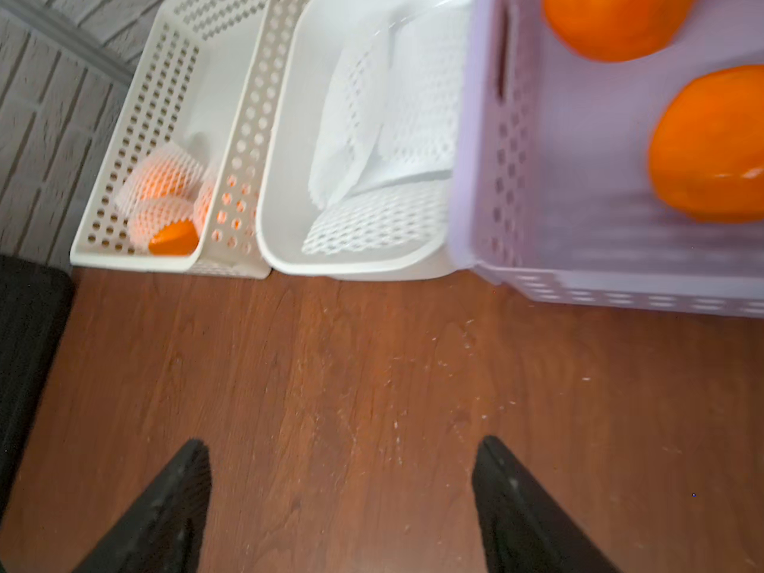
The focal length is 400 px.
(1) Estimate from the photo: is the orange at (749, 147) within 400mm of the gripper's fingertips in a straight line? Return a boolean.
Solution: True
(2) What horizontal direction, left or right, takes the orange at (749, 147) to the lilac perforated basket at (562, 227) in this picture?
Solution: Left.
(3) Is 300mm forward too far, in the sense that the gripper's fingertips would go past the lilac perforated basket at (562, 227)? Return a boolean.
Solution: True
